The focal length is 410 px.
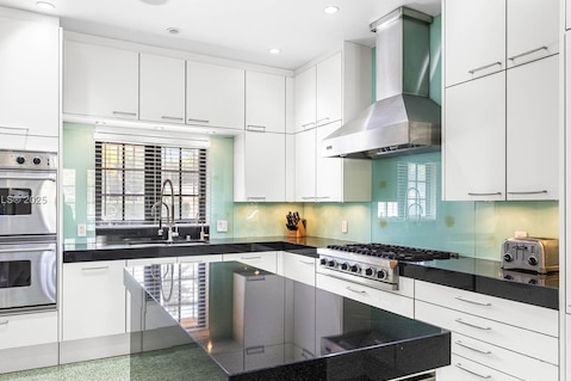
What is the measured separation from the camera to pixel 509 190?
7.71 feet

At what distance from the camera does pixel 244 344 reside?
97 cm

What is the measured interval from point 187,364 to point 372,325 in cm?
52

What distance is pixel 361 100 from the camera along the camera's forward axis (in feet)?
12.6

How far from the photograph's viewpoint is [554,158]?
2135mm

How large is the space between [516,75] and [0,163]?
11.3 ft

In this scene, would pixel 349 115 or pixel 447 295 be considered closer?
pixel 447 295

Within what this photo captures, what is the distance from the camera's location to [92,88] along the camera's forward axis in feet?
11.4

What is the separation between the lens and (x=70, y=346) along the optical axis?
3.20 m

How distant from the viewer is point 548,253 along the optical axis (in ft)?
7.07

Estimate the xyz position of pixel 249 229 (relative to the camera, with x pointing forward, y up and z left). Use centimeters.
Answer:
(458, -44, 40)

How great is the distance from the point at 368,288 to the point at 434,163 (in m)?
1.11

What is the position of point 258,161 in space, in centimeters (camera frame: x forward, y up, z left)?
(429, 30, 29)

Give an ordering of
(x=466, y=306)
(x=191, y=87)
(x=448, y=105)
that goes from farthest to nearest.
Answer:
(x=191, y=87), (x=448, y=105), (x=466, y=306)

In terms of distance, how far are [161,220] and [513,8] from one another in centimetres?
334

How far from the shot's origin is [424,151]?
10.7 ft

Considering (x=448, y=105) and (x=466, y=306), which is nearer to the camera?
(x=466, y=306)

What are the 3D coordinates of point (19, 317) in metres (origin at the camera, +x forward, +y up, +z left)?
(2.98, -0.93, 1.97)

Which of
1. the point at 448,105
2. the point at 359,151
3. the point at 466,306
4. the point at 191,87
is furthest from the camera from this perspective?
the point at 191,87

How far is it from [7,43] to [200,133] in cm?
179

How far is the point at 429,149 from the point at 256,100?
1.88 meters

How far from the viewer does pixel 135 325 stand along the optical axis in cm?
212

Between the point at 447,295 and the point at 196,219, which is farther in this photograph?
the point at 196,219
